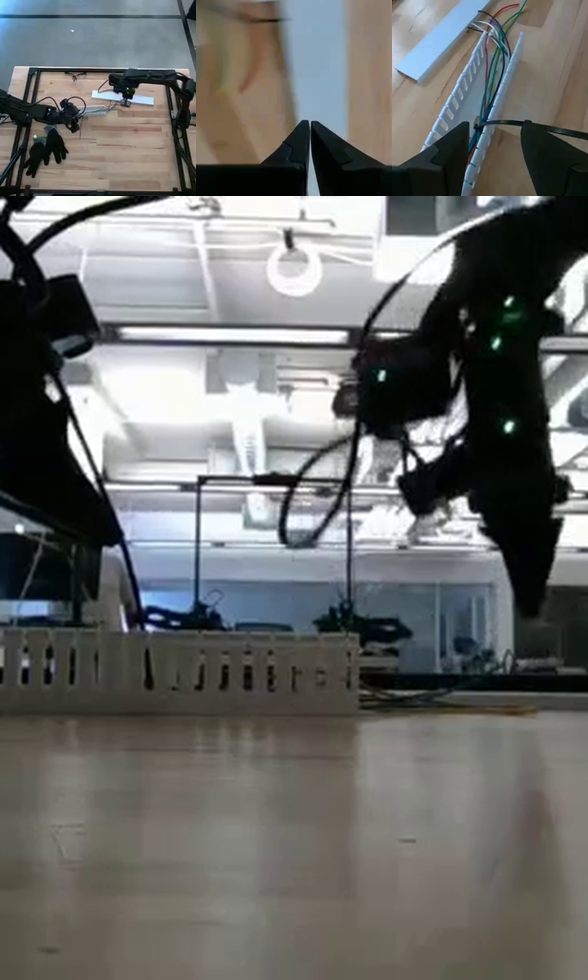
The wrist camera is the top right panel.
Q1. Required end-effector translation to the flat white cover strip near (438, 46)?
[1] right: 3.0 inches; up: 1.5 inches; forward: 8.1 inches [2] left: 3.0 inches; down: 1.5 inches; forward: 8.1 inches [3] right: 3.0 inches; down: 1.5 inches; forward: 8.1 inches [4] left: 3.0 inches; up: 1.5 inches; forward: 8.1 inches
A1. [4] left: 3.0 inches; up: 1.5 inches; forward: 8.1 inches

